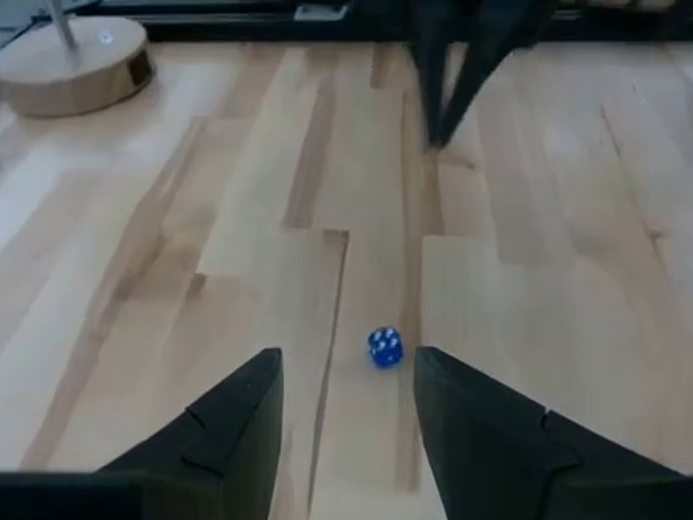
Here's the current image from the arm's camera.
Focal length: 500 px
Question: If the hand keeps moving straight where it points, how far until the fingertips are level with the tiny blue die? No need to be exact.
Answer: 12 cm

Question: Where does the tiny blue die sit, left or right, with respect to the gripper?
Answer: right

